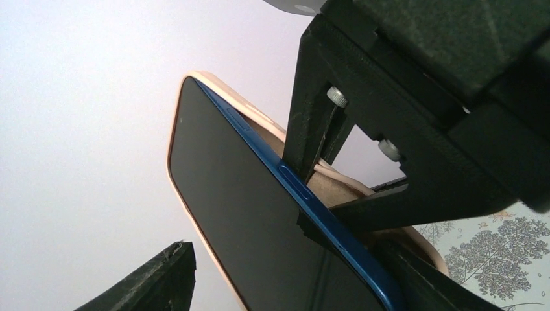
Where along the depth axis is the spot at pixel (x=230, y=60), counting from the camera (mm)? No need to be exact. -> 403
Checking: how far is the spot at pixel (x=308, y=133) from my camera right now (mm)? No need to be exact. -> 93
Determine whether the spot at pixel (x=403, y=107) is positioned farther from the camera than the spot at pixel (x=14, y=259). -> no
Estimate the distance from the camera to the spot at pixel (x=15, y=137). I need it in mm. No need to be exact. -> 313
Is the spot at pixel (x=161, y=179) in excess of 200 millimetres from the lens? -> yes
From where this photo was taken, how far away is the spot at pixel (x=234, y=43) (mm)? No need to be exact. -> 403
